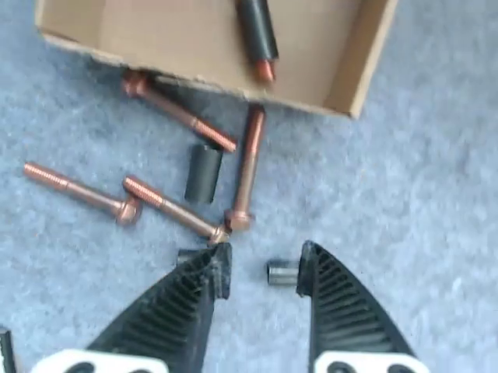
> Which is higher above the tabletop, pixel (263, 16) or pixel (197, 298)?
pixel (197, 298)
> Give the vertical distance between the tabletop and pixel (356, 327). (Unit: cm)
14.2
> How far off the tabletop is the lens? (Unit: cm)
21.8
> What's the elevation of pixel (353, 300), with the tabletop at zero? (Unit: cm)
13.1
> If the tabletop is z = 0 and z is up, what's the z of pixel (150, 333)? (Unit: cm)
14.4
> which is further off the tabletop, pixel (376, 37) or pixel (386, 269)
pixel (376, 37)
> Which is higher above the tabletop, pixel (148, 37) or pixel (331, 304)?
pixel (331, 304)
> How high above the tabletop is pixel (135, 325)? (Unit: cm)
14.2
